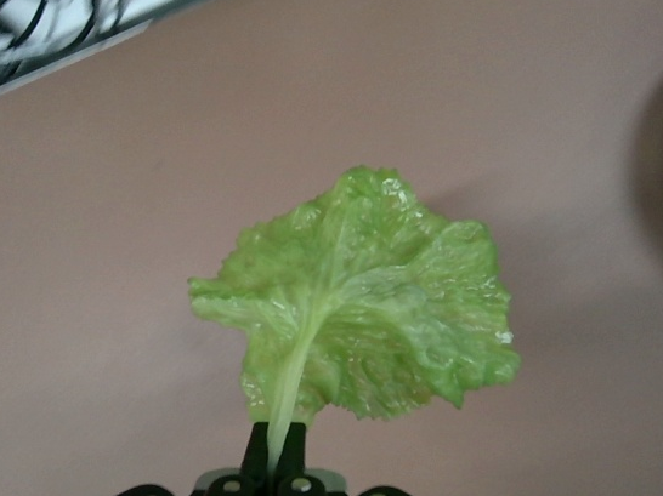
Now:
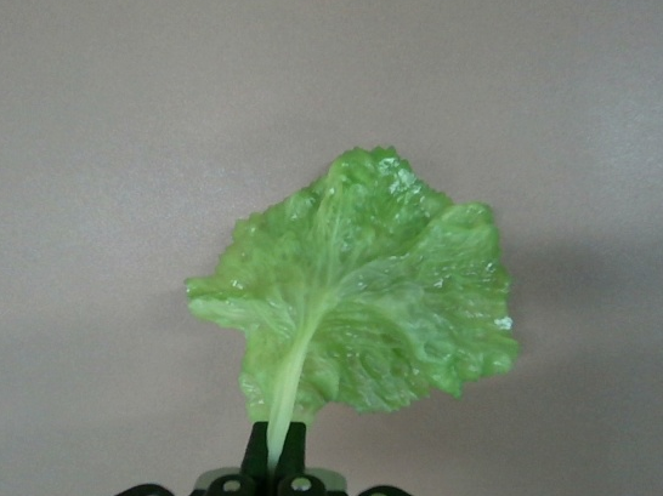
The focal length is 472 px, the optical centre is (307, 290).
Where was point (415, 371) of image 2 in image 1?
moved
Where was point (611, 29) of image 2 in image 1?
hidden
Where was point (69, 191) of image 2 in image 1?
out of view
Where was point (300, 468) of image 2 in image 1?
on the gripper
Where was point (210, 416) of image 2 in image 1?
out of view
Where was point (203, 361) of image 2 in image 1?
out of view
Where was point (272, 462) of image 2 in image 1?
on the gripper
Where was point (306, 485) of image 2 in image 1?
on the gripper
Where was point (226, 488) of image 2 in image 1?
on the gripper
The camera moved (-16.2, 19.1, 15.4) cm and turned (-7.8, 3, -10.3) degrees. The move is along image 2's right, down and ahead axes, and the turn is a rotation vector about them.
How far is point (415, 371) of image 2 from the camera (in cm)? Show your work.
Same point in image 1: it moved, so can't triangulate
Depth ~ 15.8 cm
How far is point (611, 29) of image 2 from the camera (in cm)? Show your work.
Same point in image 1: hidden, so can't triangulate
Depth ~ 19.4 cm
